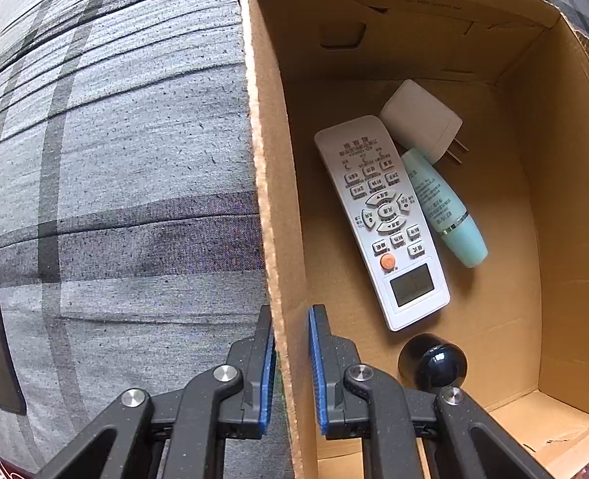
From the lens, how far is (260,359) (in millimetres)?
85

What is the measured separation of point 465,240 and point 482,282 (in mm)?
48

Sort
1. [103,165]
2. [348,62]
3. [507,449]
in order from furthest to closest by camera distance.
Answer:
[103,165] > [348,62] > [507,449]

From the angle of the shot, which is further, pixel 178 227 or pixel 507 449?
pixel 178 227

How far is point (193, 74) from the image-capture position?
208mm

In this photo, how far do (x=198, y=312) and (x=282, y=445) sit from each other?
0.116 m

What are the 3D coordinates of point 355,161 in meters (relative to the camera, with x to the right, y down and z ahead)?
(0.037, -0.047, 0.176)

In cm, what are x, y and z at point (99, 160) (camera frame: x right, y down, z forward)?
(-16.1, -6.5, 20.4)

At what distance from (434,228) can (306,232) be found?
0.290ft

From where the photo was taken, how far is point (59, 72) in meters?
0.211

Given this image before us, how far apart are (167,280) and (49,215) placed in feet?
0.446

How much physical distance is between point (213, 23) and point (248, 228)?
0.624ft

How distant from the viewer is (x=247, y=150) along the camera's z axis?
203 millimetres

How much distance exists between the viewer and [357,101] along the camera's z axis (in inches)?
7.85

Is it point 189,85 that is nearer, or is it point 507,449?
point 507,449

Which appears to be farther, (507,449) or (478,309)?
(478,309)

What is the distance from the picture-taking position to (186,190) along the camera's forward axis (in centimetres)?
20.1

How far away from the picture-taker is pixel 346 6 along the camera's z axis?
0.130m

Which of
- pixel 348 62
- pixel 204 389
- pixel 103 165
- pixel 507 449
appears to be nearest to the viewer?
pixel 507 449

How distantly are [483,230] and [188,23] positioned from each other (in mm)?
308

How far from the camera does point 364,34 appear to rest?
15.4 centimetres

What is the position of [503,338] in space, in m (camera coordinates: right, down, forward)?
(0.167, 0.079, 0.189)

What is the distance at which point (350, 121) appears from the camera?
180 millimetres
